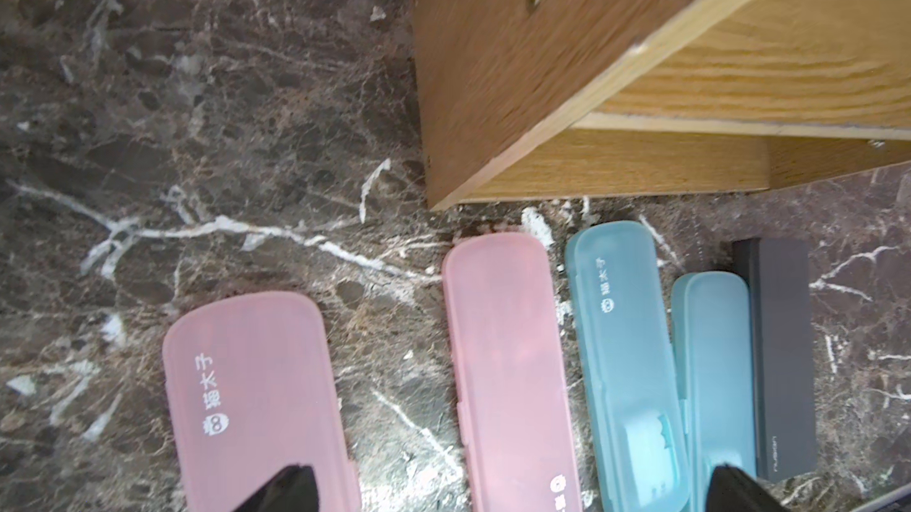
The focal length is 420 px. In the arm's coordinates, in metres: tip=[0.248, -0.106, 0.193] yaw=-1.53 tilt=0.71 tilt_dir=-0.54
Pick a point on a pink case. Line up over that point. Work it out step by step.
Pink case: at (249, 375)
Spot straight below the gripper: (386, 368)
Offset right in the picture ≈ -0.072 m
Offset up in the picture ≈ 0.004 m
Picture right, in the arm's axes = (cos(yaw), sin(yaw)) = (cos(-1.53), sin(-1.53)) = (0.041, -0.999)
Picture up, in the arm's axes = (-sin(yaw), cos(yaw)) = (0.999, 0.041)
Move = offset right × picture right + offset up × picture up = -0.072 × (0.041, -0.999) + 0.004 × (0.999, 0.041) = (0.001, 0.072) m
Goal = tip + move = (0.248, -0.106) + (0.001, 0.072) = (0.249, -0.034) m
Length of the move = √(0.001² + 0.072²) = 0.072 m
Lined up to begin with (within 0.02 m)? 0.072 ≥ 0.02, so no
